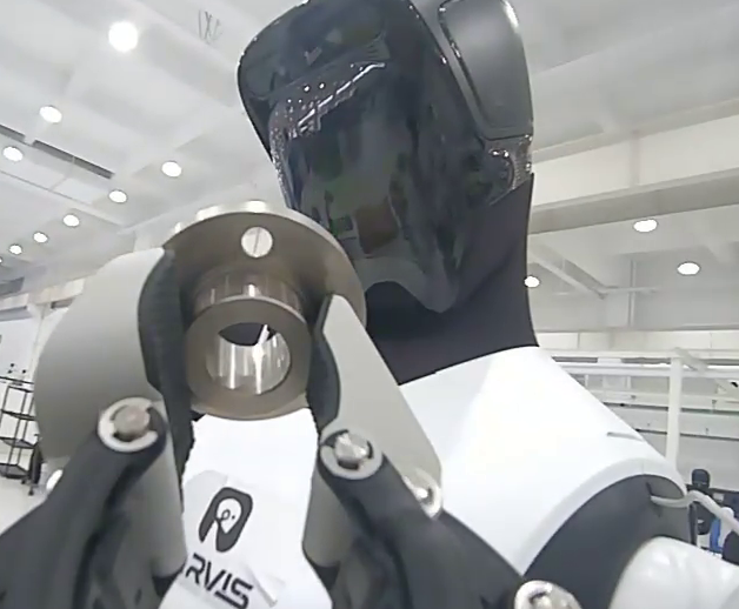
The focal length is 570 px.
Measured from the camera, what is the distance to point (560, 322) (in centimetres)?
738.9

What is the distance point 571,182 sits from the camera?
566.4 cm

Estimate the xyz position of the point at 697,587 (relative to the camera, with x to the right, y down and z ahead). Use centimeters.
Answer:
(12.6, 11.0, 24.0)

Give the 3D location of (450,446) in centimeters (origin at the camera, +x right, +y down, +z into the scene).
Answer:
(3.8, 6.8, 28.2)

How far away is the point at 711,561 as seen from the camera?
0.835ft

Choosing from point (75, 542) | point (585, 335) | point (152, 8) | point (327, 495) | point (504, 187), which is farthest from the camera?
point (585, 335)

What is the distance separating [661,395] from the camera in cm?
681.8

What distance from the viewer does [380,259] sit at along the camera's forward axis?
0.362 m

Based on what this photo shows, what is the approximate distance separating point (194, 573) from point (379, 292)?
20.1cm

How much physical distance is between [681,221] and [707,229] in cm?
22.7

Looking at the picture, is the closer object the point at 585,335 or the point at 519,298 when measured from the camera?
the point at 519,298

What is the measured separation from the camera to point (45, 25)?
4.509 metres

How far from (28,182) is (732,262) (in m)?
8.050

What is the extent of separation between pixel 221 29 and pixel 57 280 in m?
4.139

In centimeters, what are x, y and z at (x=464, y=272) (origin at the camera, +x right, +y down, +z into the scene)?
(5.6, -2.0, 36.5)

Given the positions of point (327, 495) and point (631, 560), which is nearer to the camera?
point (327, 495)

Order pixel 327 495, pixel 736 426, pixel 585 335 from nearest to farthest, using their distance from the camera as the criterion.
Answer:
pixel 327 495 → pixel 736 426 → pixel 585 335

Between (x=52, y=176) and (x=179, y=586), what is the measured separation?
7.638 metres

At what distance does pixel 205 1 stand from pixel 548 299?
5251 millimetres

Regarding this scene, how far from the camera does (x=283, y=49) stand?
348 mm

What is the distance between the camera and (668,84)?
15.618 feet

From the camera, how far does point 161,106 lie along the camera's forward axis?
5.477m

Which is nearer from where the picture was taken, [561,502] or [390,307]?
[561,502]
